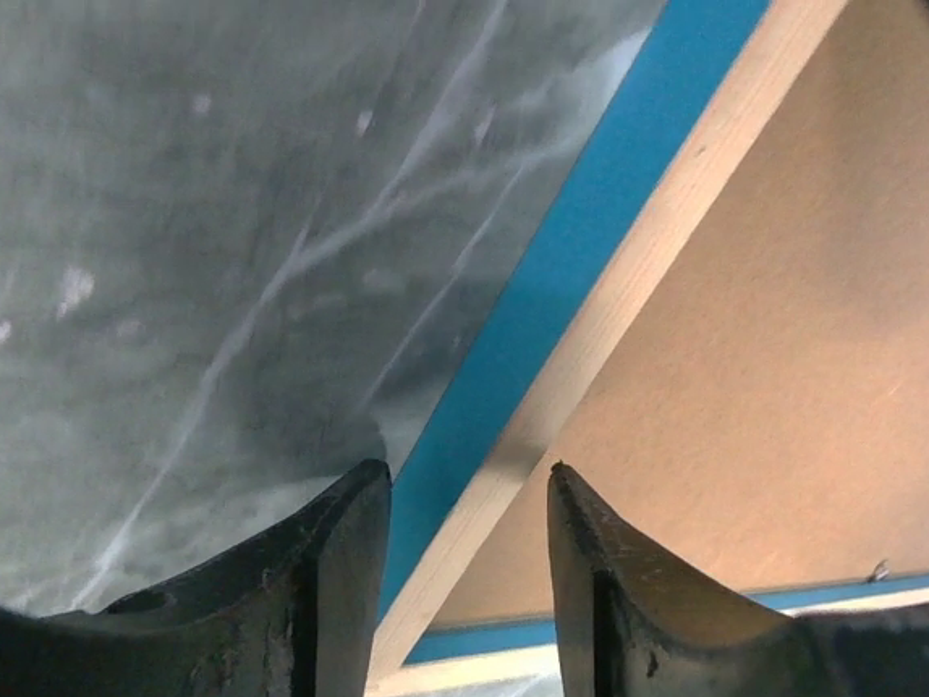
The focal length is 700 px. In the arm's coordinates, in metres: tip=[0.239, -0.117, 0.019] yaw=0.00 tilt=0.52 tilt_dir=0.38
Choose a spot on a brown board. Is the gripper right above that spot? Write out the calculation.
Brown board: pixel (876, 359)
Going straight down, the gripper lands at: (466, 474)
Error right in the image ≈ 0.140 m
Error up in the image ≈ -0.021 m (measured in the arm's xy plane; from this camera angle, the point appears above the landing spot)
Image right, in the arm's axes = (cos(yaw), sin(yaw)) = (cos(0.00), sin(0.00)) = (1.000, 0.000)
Image up, in the arm's axes = (-sin(yaw), cos(yaw)) = (0.000, 1.000)
Move = error right · image right + error up · image up = 0.140 · (1.000, 0.000) + (-0.021) · (0.000, 1.000) = (0.140, -0.021) m
Target = tip + move = (0.239, -0.117) + (0.140, -0.021) = (0.379, -0.138) m
Length of the move = √(0.140² + (-0.021)²) = 0.142 m
Lined up (within 0.02 m)? 0.142 ≥ 0.02, so no
